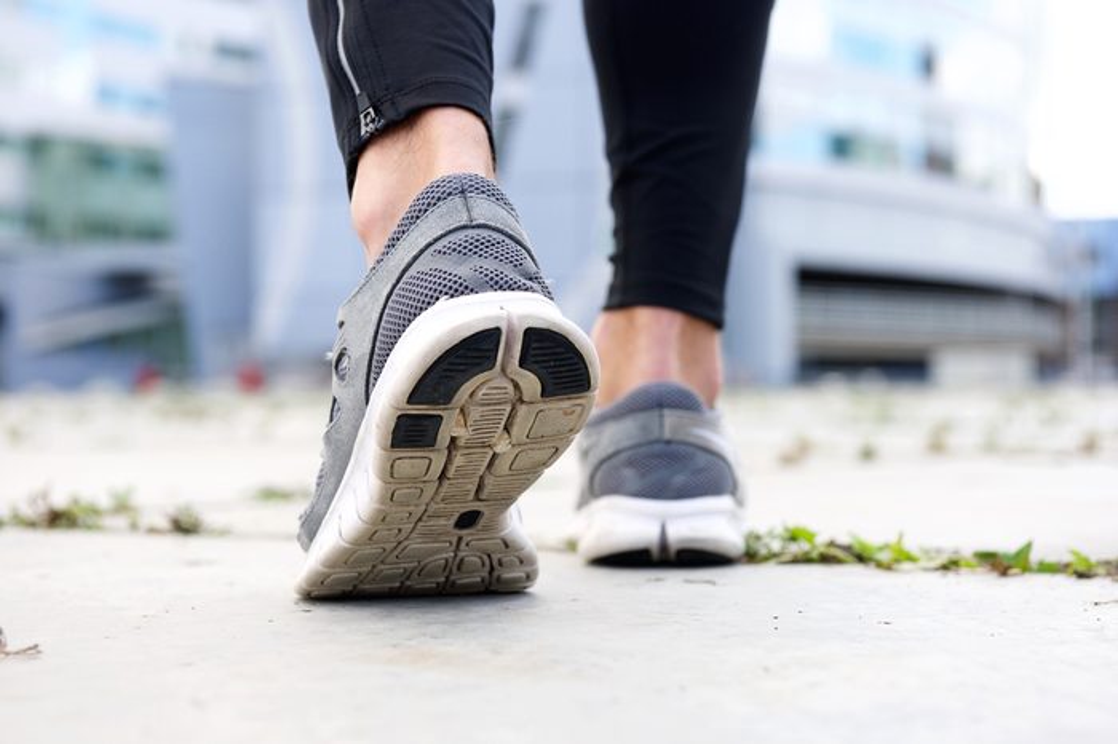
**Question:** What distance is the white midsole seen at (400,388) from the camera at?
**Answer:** About 31.4 inches

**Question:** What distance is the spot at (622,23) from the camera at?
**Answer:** About 44.3 inches

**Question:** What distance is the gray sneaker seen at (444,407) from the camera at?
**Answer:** About 31.6 inches

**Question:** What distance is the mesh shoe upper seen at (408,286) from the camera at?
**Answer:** About 33.4 inches

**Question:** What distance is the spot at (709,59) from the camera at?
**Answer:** About 44.2 inches

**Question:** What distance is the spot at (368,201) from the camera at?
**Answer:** About 35.8 inches

